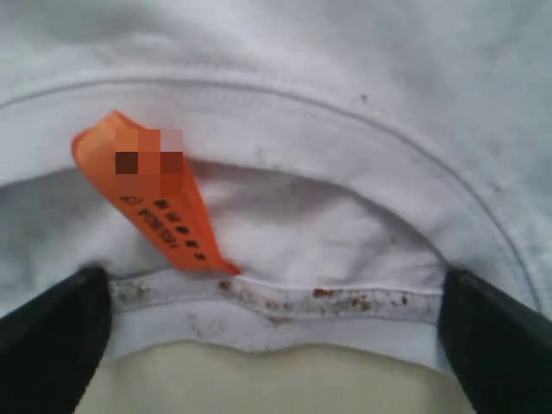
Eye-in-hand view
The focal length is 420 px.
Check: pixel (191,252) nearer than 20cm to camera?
Yes.

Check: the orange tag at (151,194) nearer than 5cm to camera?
No.

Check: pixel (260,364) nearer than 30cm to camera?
Yes.

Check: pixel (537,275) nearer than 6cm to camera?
No.

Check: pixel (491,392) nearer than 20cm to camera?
Yes.

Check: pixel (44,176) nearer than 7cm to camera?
No.

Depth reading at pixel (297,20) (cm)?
~9.6cm.

